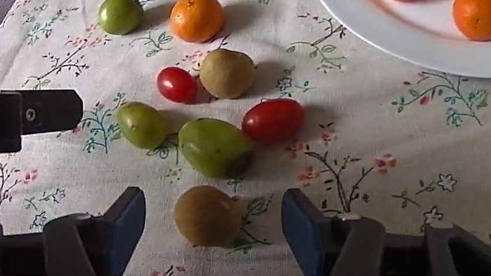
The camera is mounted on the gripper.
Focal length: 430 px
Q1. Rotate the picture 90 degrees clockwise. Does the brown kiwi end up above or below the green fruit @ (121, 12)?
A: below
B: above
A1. A

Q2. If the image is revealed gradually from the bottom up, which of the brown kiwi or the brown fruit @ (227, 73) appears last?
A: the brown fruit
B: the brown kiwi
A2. A

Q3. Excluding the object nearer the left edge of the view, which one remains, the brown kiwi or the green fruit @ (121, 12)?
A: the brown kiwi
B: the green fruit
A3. A

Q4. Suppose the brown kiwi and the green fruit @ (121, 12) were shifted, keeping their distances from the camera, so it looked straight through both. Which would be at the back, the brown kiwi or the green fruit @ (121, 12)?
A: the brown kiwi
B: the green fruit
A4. B

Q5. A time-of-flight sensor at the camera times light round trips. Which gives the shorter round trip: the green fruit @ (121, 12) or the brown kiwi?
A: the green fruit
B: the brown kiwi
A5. B

